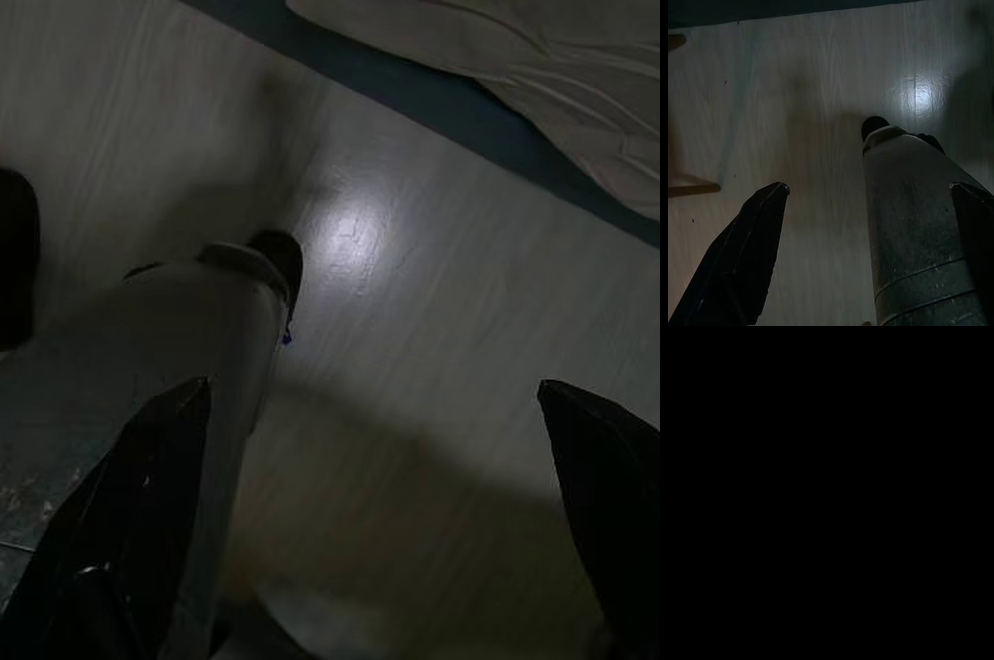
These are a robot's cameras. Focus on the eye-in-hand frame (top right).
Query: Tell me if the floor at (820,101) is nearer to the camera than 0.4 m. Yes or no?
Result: no
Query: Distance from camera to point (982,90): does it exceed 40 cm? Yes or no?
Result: yes
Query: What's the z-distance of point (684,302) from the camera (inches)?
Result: 2.5 in
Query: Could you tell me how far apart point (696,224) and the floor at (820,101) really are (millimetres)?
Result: 416 mm
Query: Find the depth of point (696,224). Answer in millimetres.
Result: 676 mm
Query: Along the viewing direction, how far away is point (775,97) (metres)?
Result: 0.578 m
